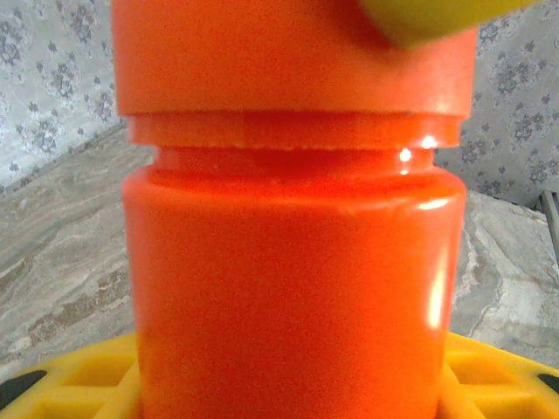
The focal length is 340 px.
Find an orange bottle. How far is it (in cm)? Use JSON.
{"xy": [293, 217], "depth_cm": 4.2}
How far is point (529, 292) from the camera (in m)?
0.418
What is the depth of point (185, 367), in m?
0.051
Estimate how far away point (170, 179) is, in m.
0.049
